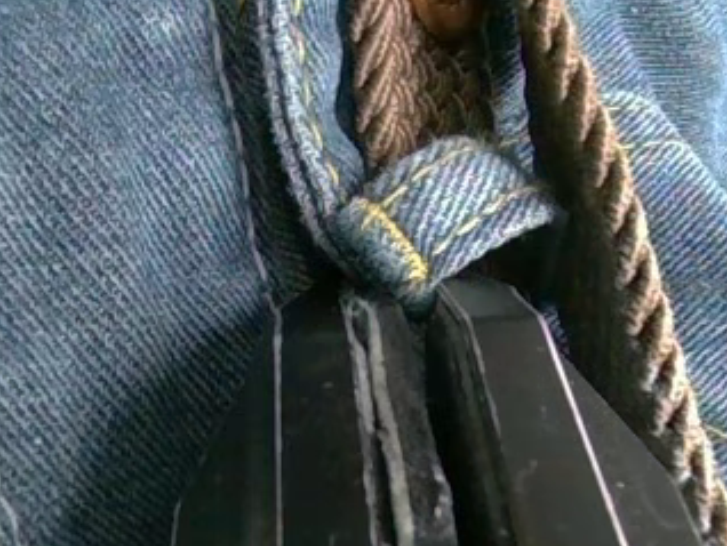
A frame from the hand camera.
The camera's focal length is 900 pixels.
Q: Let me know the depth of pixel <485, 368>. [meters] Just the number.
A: 0.070
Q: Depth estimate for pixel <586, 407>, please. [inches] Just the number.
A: 2.7
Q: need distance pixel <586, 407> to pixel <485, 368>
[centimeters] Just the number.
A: 0.8
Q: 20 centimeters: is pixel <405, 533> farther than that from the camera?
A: No
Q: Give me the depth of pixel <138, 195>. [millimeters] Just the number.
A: 88
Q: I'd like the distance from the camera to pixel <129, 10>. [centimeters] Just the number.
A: 9.3
